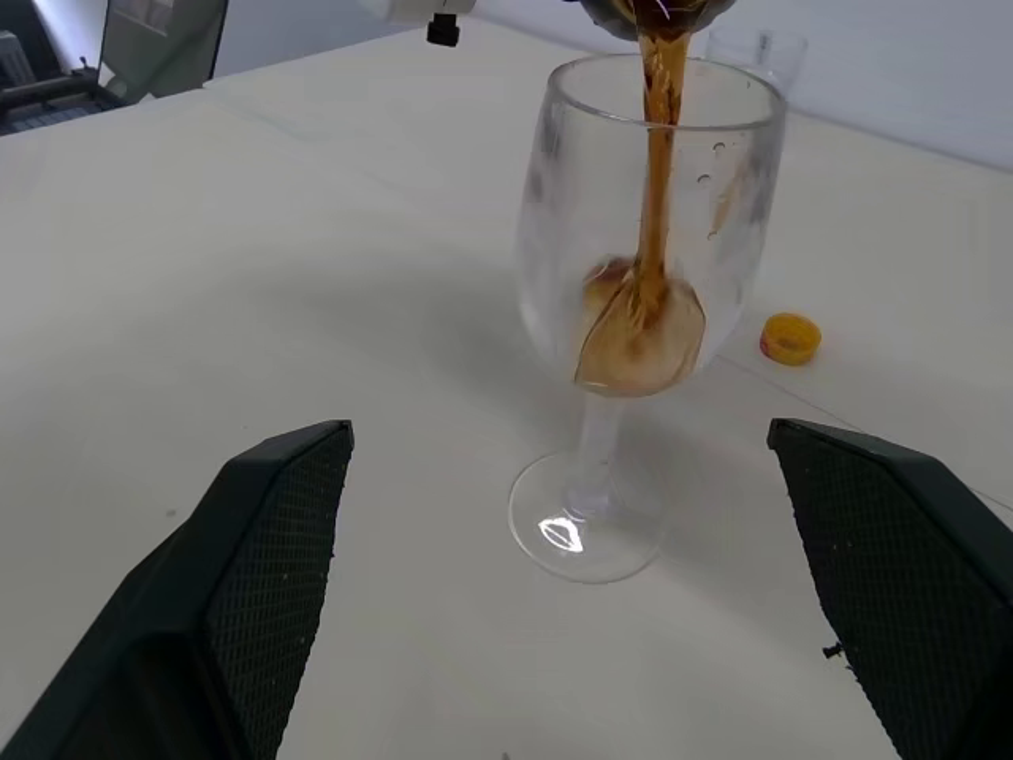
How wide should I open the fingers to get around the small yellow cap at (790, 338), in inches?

1.2

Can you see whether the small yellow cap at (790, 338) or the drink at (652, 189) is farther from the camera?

small yellow cap

